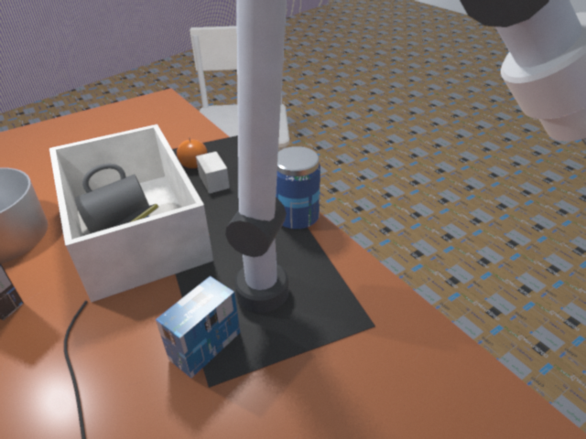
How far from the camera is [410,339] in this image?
2.123 feet

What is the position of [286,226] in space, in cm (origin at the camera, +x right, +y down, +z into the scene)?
(-1.3, 1.3, 83.2)

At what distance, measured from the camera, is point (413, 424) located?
55.2cm

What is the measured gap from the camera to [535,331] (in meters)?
1.78

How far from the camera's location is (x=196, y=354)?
1.932 feet

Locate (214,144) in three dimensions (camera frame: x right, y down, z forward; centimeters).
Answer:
(-18.7, -18.0, 108.6)

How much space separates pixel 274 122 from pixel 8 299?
49.9 centimetres

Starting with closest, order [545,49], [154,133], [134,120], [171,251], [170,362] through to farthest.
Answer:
[545,49] < [170,362] < [171,251] < [154,133] < [134,120]

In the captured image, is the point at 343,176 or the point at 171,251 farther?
the point at 343,176

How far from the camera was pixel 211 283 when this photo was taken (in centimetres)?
61.5

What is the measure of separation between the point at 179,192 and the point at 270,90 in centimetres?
41.5

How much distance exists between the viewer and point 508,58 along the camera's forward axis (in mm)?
377

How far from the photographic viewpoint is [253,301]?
668mm

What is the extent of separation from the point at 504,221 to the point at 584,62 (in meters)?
2.17

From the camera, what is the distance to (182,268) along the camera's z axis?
754 millimetres

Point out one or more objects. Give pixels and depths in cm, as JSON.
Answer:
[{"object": "box", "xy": [212, 172], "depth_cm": 90.2}, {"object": "jar", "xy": [298, 186], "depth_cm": 76.9}, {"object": "mug", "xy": [109, 199], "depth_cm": 77.8}]

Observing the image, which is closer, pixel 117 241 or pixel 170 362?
pixel 170 362

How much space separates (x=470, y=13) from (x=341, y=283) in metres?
0.48
